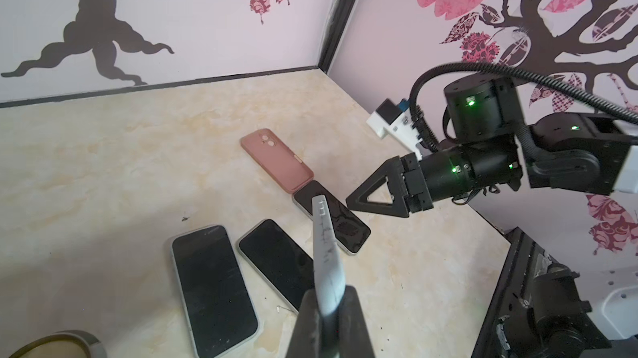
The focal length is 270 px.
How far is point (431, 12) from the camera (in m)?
0.693
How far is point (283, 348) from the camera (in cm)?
33.2
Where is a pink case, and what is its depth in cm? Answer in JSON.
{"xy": [277, 159], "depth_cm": 54.0}
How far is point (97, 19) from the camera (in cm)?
46.2
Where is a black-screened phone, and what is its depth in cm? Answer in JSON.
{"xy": [223, 322], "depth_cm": 31.8}
